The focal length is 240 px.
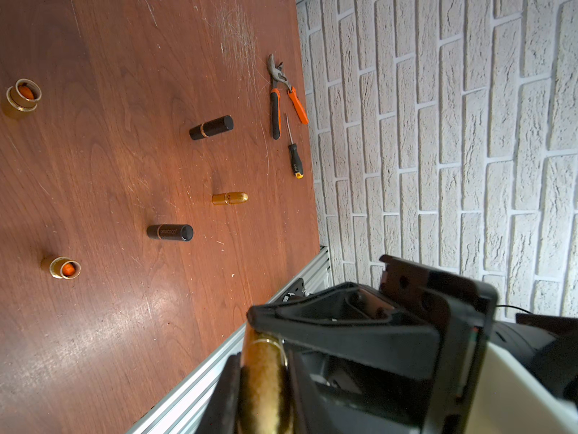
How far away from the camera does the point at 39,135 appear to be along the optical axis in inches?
9.00

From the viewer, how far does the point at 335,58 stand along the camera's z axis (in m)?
0.725

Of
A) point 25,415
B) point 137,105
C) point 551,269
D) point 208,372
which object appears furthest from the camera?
point 551,269

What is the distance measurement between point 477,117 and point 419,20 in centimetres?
25.2

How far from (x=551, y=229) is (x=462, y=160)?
0.219 m

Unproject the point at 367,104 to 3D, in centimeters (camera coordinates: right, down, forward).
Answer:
(21.5, -29.2, 71.1)

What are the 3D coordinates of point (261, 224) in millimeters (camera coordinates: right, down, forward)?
(-67, 18, 549)

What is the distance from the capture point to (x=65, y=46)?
248 mm

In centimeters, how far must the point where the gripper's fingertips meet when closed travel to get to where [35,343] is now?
29.0

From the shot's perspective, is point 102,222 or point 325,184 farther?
point 325,184

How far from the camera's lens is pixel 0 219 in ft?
0.665

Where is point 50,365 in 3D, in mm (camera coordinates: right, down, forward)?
(-254, 148, 230)

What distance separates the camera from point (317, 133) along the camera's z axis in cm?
80.1

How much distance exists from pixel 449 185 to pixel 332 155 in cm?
31.8

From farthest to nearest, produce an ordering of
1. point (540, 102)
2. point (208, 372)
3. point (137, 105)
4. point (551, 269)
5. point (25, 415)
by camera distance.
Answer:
point (551, 269), point (540, 102), point (208, 372), point (137, 105), point (25, 415)

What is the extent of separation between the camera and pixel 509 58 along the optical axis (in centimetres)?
56.0

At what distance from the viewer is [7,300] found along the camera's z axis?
0.673ft

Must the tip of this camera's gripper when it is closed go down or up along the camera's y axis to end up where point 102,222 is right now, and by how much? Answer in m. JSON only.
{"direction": "up", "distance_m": 0.046}

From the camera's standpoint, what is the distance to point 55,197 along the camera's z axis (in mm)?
237

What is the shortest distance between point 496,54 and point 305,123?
42.4 cm

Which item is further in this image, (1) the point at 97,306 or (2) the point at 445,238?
(2) the point at 445,238

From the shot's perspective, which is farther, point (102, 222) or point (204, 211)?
point (204, 211)

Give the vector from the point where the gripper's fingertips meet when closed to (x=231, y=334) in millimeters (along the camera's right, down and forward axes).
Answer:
(-107, 163, 370)

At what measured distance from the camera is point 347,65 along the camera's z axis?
0.714m

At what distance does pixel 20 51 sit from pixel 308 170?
2.046 feet

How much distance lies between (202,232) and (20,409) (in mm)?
274

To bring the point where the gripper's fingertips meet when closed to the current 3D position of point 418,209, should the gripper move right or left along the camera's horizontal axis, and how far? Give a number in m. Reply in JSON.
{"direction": "right", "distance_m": 0.361}
